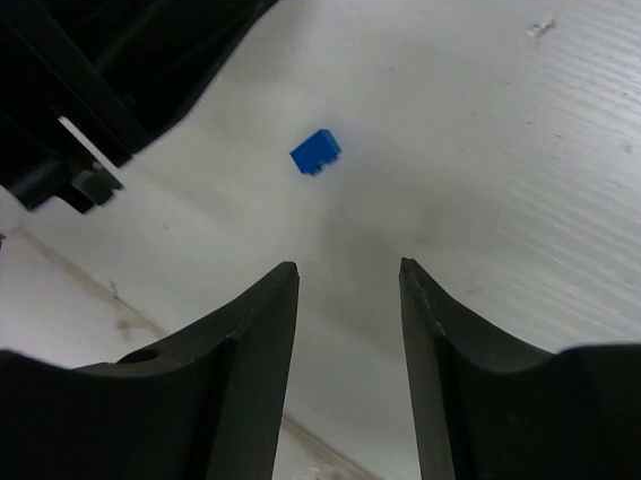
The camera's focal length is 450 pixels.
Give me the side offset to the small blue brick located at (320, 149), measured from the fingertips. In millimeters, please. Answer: left by 11 mm
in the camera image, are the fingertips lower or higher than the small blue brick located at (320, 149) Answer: lower
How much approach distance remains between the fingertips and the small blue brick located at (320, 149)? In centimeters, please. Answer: 4 cm
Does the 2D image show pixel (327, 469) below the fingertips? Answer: yes
